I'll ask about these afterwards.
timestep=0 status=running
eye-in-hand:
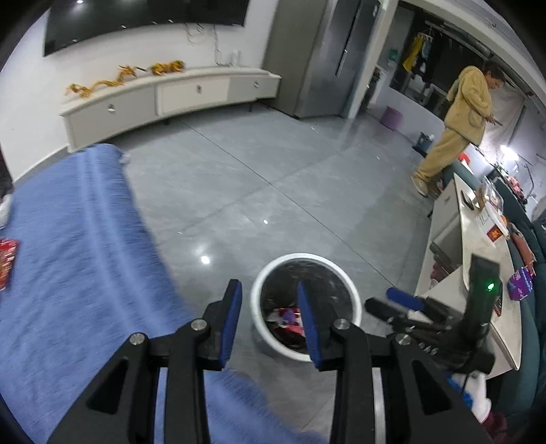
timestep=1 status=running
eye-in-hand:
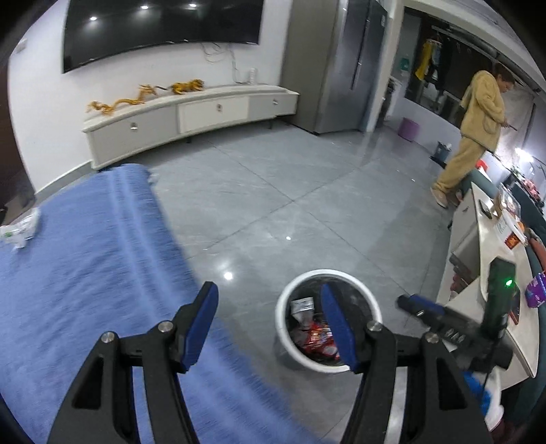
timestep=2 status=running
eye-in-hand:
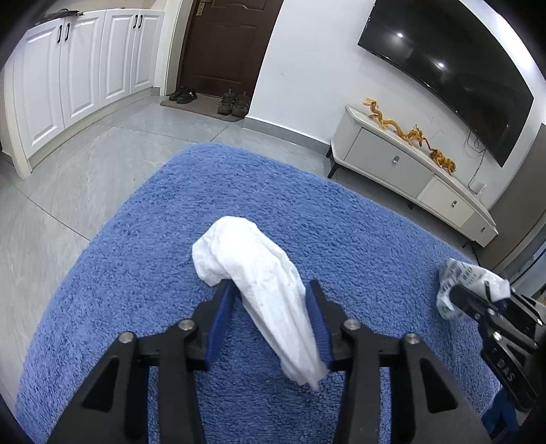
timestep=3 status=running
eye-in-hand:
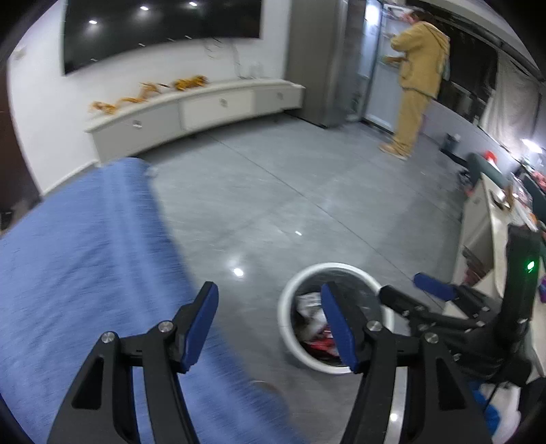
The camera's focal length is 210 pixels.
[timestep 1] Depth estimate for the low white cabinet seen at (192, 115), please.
Approx. 122.9cm
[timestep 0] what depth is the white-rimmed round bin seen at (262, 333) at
Approx. 35.5cm
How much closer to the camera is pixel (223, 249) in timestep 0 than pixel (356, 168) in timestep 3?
57.3cm
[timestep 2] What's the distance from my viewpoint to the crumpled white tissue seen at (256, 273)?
Approx. 10.8cm
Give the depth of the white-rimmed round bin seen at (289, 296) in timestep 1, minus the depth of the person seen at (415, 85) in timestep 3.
-65.2cm
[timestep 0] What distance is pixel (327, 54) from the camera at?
Approx. 133.4cm
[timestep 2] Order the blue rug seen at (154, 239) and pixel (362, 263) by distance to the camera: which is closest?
The blue rug seen at (154, 239)
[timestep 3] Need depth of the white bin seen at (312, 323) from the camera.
Approx. 48.6cm
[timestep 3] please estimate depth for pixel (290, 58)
Approx. 155.7cm
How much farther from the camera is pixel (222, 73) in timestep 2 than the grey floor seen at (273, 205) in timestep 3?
52.3cm
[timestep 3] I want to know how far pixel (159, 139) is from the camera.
Approx. 115.8cm
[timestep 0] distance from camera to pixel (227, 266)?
Approx. 72.8cm
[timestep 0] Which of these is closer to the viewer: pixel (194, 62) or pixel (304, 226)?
Pixel (304, 226)
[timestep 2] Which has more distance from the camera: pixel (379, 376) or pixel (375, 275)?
Pixel (375, 275)
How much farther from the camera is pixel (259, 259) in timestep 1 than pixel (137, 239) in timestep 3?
60.6cm
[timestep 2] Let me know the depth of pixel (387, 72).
Approx. 84.6cm
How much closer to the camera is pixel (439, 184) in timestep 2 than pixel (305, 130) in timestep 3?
72.0cm
